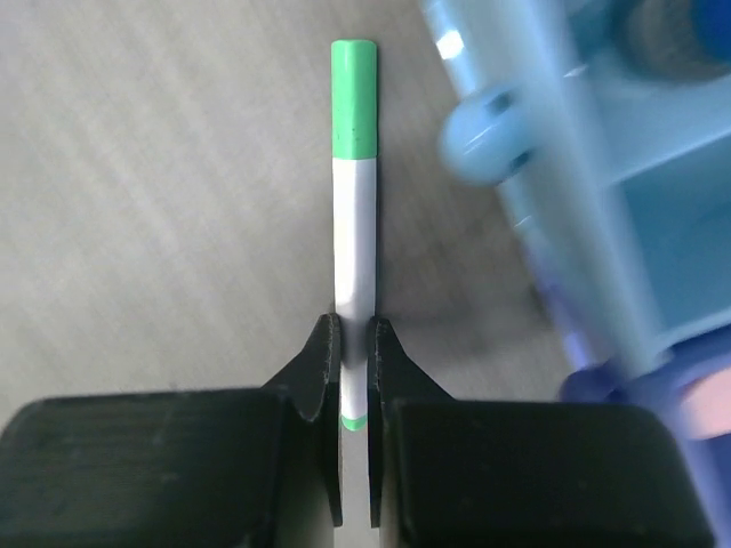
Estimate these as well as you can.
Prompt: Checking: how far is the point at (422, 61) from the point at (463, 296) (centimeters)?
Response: 7.3 centimetres

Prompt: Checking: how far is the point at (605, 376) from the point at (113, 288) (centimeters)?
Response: 15.8 centimetres

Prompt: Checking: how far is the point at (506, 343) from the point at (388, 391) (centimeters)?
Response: 8.2 centimetres

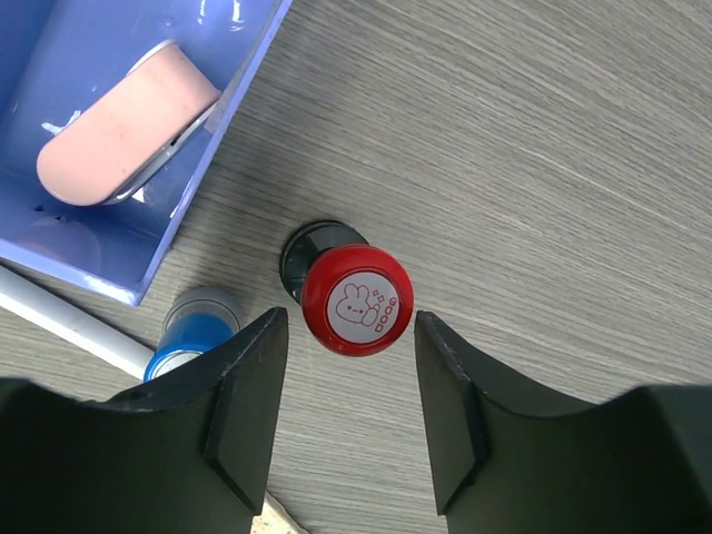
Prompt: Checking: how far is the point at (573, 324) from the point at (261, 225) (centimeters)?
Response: 18.2 centimetres

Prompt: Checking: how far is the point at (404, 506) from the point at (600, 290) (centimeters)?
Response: 16.5 centimetres

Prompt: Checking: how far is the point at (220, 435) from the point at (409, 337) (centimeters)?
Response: 15.5 centimetres

